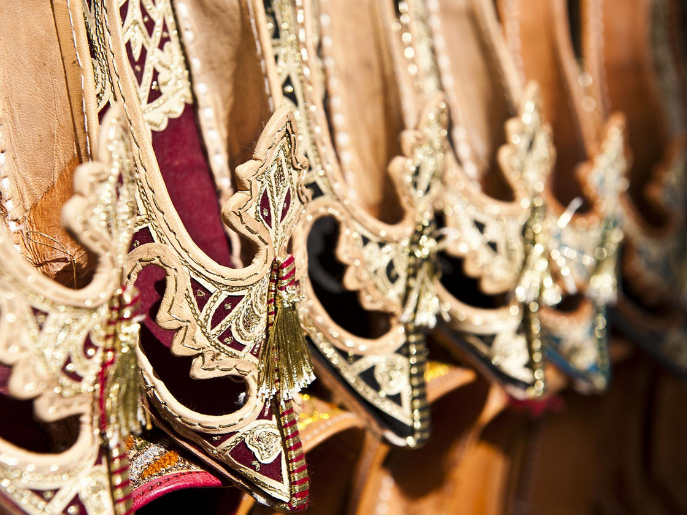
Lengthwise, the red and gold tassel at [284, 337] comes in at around 4.3 cm.
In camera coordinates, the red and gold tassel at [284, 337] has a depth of 23.3 cm.
